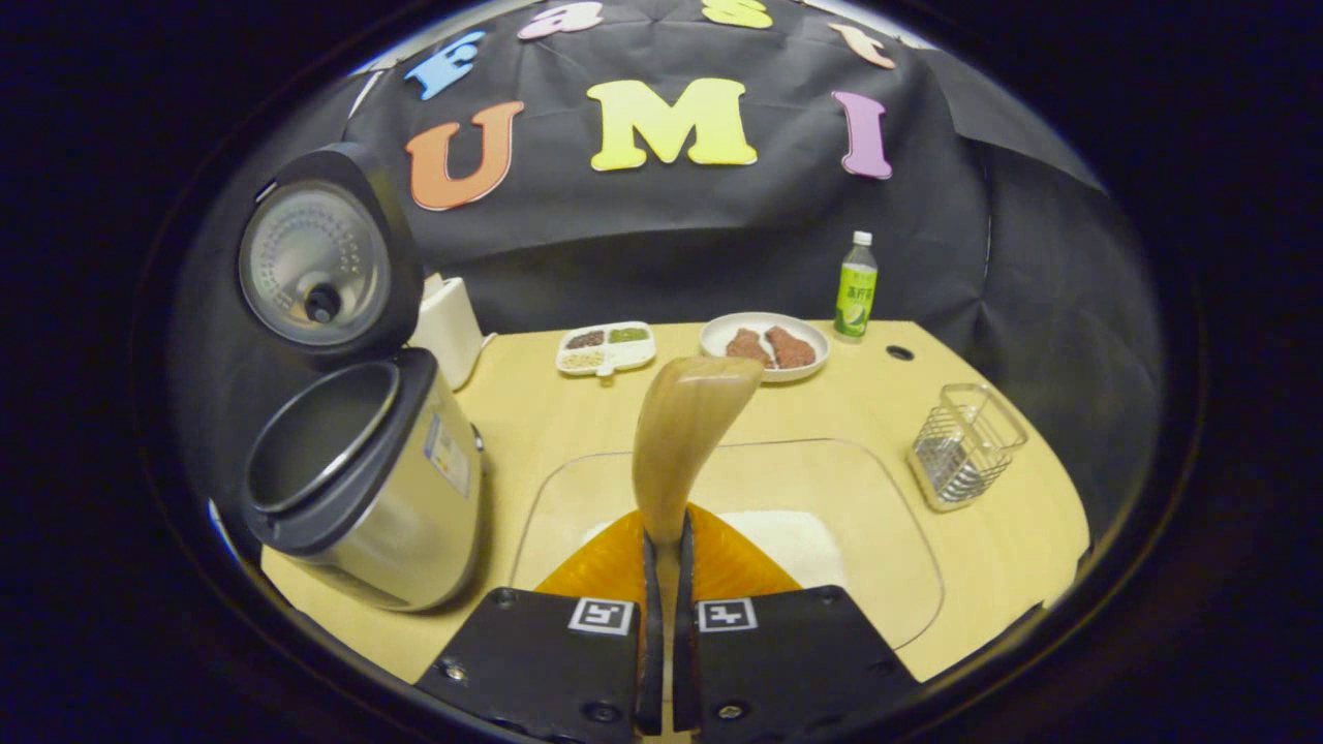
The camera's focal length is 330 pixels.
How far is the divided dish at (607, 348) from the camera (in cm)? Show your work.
Physical size ≈ 16.9 cm
Edges: (555, 358), (655, 344)
Size in the image = √((655 − 555)² + (358 − 344)²) = 101 px
Distance from the camera = focal length × physical size / size in the image = 330 × 16.9 / 101 = 55.2 cm
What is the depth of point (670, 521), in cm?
10.4
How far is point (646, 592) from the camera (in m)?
0.074
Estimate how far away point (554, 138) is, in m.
0.508
